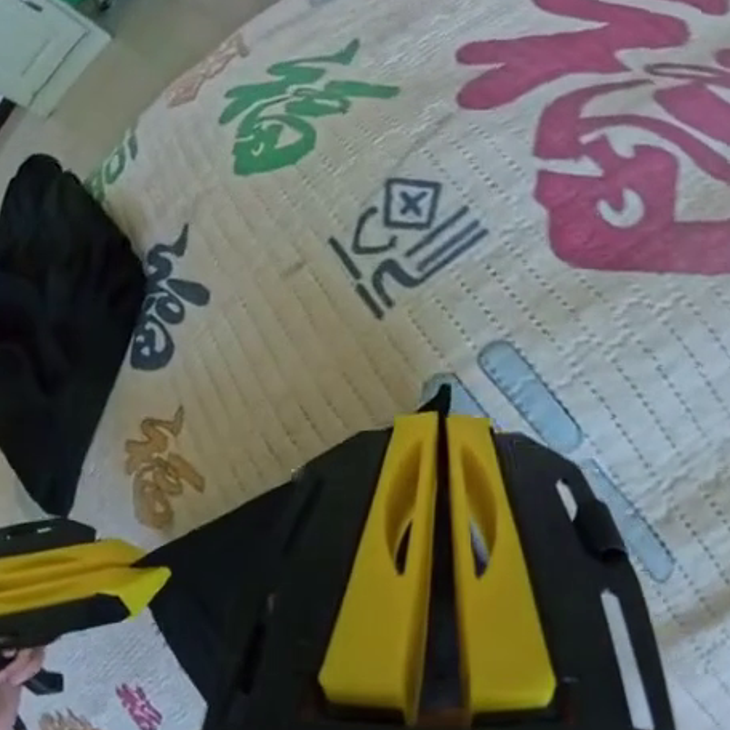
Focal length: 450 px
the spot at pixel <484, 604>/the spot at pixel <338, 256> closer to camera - The spot at pixel <484, 604>.
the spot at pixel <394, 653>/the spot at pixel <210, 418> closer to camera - The spot at pixel <394, 653>.
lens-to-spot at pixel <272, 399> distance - 0.193 m.
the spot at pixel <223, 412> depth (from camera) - 0.206 m.
